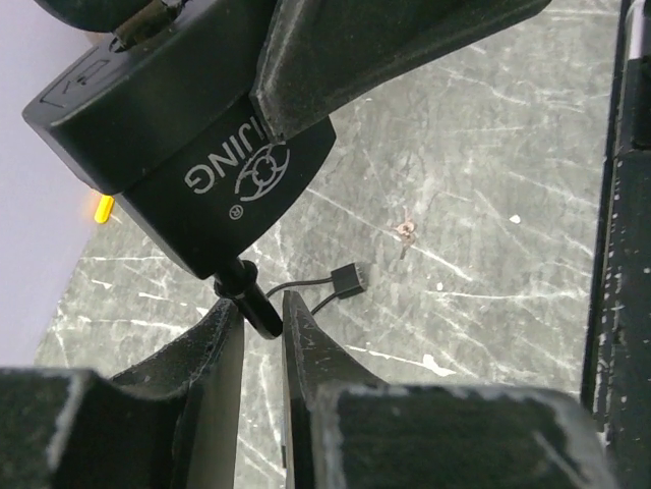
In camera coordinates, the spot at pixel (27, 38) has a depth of 584 mm.
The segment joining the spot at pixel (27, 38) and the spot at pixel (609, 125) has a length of 747 mm.
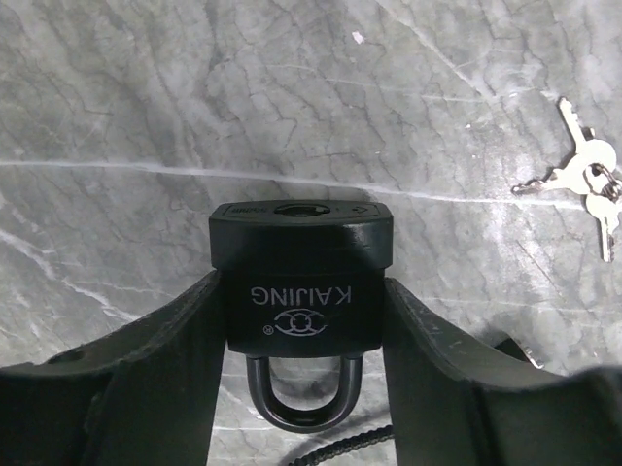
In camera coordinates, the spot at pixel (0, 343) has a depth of 165 mm.
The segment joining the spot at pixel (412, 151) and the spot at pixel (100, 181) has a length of 110 mm.
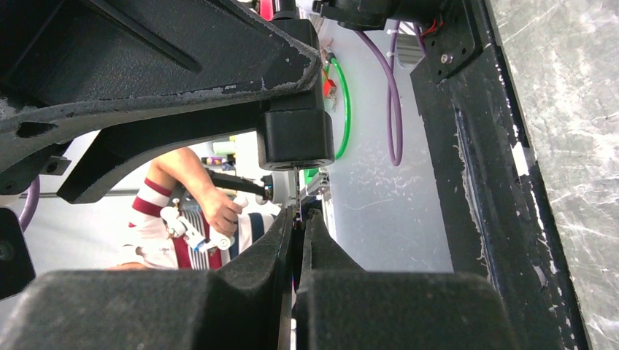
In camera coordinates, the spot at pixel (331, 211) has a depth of 761 mm.
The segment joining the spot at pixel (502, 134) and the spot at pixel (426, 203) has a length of 135 mm.
